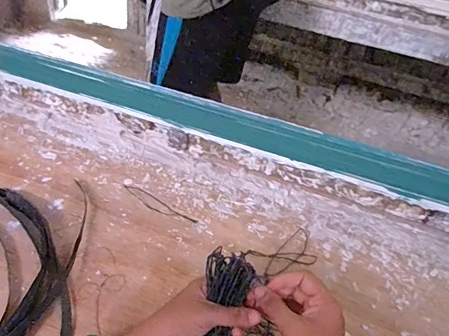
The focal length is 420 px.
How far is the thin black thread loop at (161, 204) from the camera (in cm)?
62.9
